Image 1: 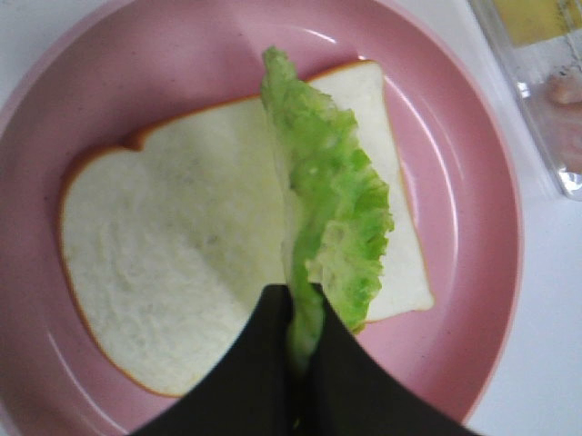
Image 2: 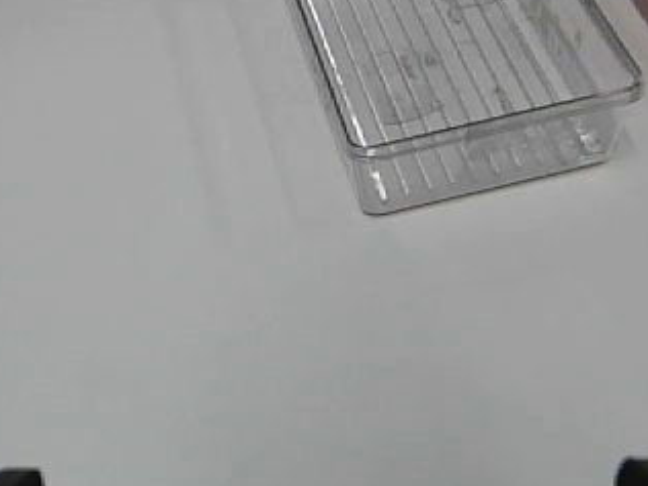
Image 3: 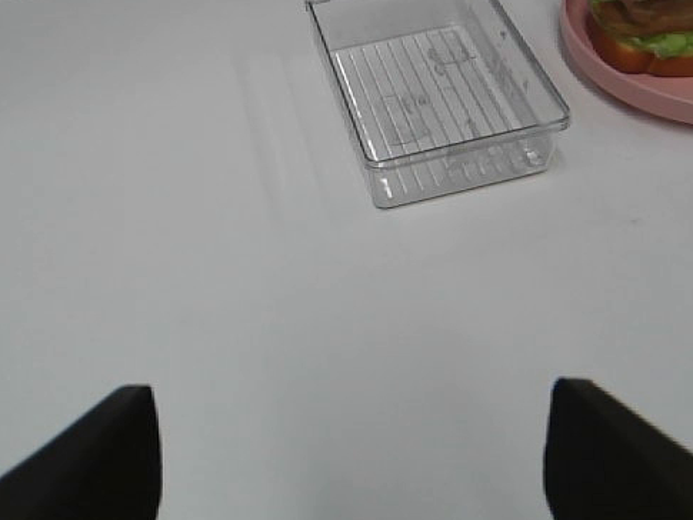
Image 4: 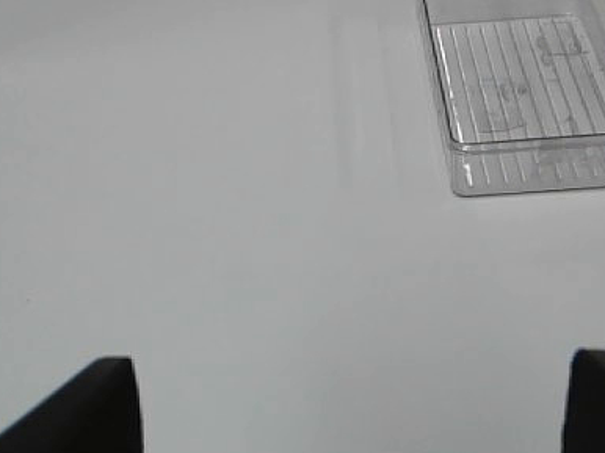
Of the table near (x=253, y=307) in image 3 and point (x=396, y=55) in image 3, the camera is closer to the table near (x=253, y=307) in image 3.
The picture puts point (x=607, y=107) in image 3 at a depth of 507 millimetres.
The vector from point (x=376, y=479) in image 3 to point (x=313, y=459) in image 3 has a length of 34 millimetres.
